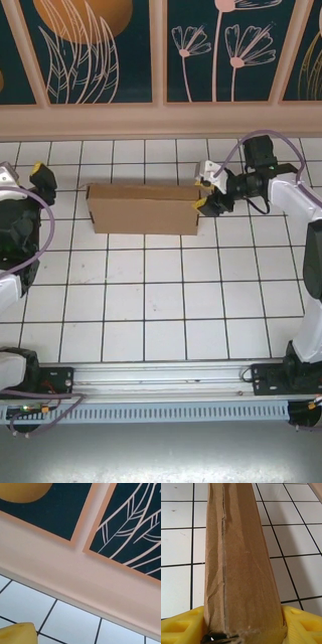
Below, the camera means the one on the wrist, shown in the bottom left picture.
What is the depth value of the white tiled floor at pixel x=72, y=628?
approx. 47.5 cm
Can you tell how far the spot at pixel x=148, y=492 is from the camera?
approx. 43.2 cm
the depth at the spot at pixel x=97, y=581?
approx. 53.9 cm
